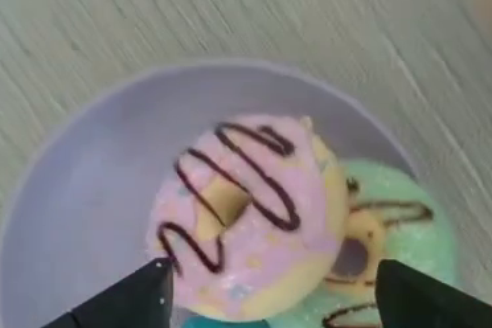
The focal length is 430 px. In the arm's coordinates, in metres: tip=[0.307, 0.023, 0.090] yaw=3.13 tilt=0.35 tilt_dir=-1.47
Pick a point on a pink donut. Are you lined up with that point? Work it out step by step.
Pink donut: pixel (247, 216)
Going straight down, the gripper lands at: (275, 271)
Offset right in the picture ~ -0.010 m
Offset up in the picture ~ 0.018 m
Picture right, in the arm's axes = (cos(yaw), sin(yaw)) = (cos(3.13), sin(3.13)) = (-1.000, 0.012)
Picture up, in the arm's axes = (-sin(yaw), cos(yaw)) = (-0.012, -1.000)
Move = offset right * picture right + offset up * picture up = -0.010 * (-1.000, 0.012) + 0.018 * (-0.012, -1.000) = (0.010, -0.018) m
Target = tip + move = (0.307, 0.023) + (0.010, -0.018) = (0.317, 0.005) m
Distance to move = sqrt(0.010**2 + (-0.018)**2) = 0.021 m
Lined up (within 0.02 m)? 0.021 >= 0.02, so no
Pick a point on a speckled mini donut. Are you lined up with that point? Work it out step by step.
Speckled mini donut: pixel (397, 225)
Going straight down, the gripper lands at: (275, 271)
Offset right in the picture ~ 0.047 m
Offset up in the picture ~ 0.015 m
Picture right, in the arm's axes = (cos(yaw), sin(yaw)) = (cos(3.13), sin(3.13)) = (-1.000, 0.012)
Picture up, in the arm's axes = (-sin(yaw), cos(yaw)) = (-0.012, -1.000)
Move = offset right * picture right + offset up * picture up = 0.047 * (-1.000, 0.012) + 0.015 * (-0.012, -1.000) = (-0.047, -0.014) m
Target = tip + move = (0.307, 0.023) + (-0.047, -0.014) = (0.260, 0.009) m
Distance to move = sqrt((-0.047)**2 + (-0.014)**2) = 0.049 m
Lined up (within 0.02 m)? 0.049 >= 0.02, so no
